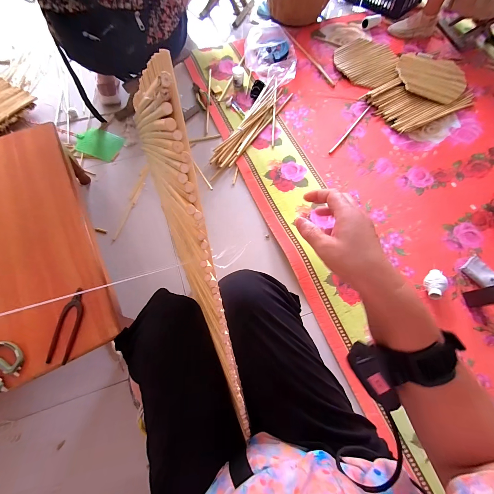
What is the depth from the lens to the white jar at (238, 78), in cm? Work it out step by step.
Opposite edges: (238, 64), (238, 89)
Actual span across the line of sight ≈ 11.3 cm
Span in pixels = 89 − 64 = 25 px
Focal length ≈ 240 px
Distance from the camera = focal length × actual span / span in pixels = 240 × 11.3 / 25 = 108.5 cm
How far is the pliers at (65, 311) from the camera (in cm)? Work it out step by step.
Opposite edges: (73, 296), (50, 363)
Actual span across the line of sight ≈ 15.3 cm
Span in pixels = √((73 − 50)² + (363 − 296)²) = 71 px
Distance from the camera = focal length × actual span / span in pixels = 240 × 15.3 / 71 = 51.7 cm
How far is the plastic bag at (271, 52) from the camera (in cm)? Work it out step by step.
Opposite edges: (267, 21), (266, 84)
Actual span across the line of sight ≈ 30.0 cm
Span in pixels = √((267 − 266)² + (84 − 21)²) = 63 px
Distance from the camera = focal length × actual span / span in pixels = 240 × 30.0 / 63 = 114.3 cm
